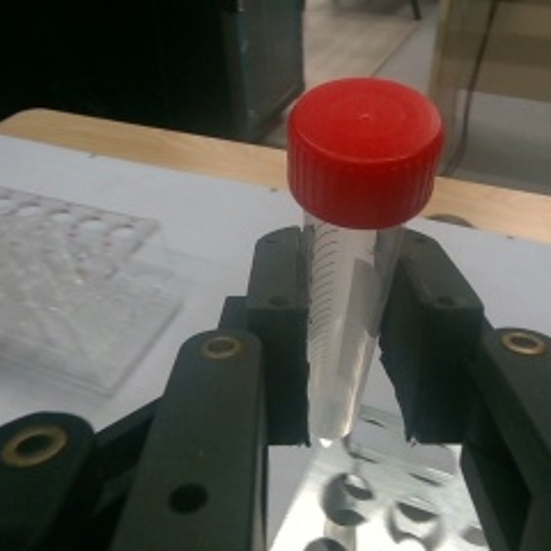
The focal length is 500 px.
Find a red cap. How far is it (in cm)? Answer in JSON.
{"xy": [363, 122], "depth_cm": 6.3}
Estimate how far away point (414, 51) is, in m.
2.67
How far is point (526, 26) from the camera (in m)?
1.27
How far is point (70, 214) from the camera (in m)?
0.30
